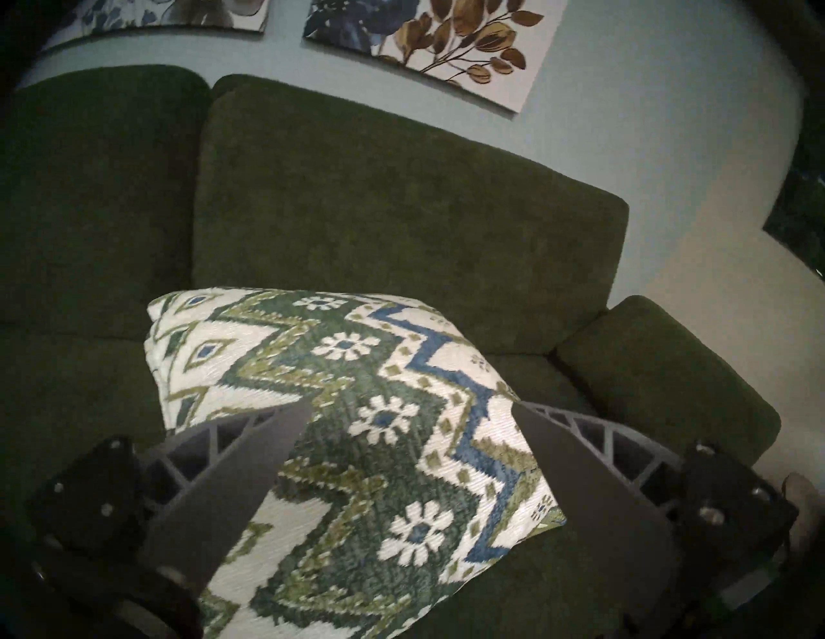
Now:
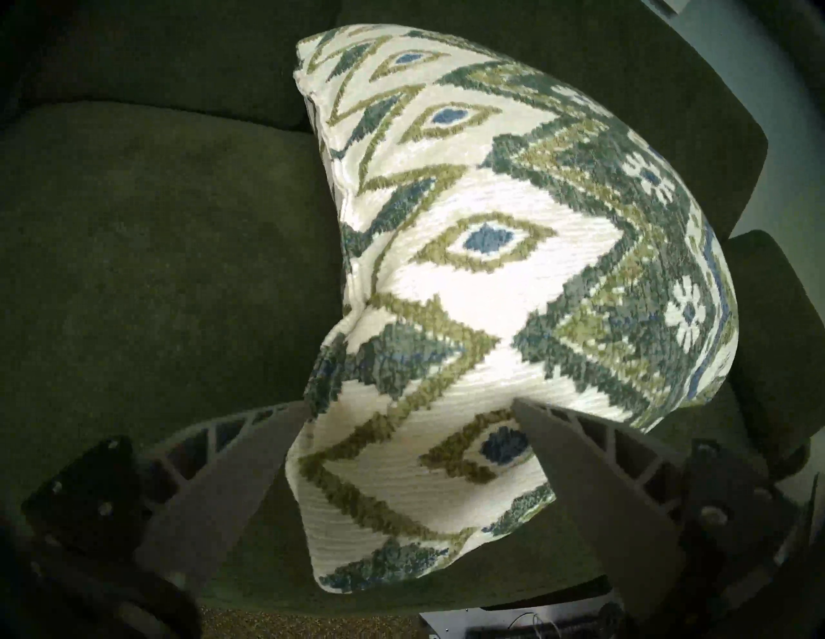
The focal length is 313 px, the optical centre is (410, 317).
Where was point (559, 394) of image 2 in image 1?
[291, 634]
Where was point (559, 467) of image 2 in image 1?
on the gripper
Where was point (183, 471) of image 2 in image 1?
on the gripper
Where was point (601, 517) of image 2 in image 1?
on the gripper
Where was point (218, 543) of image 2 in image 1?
on the gripper
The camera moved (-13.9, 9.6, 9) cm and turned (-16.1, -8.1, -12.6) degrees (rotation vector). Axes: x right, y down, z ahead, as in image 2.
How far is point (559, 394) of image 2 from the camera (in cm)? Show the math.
Match in image 1: (291, 634)
Lens distortion: too large to triangulate
Depth by eye ≈ 11.5 cm
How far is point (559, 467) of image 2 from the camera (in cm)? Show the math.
Match in image 1: it moves with the camera, so can't triangulate
Depth by eye ≈ 8.4 cm
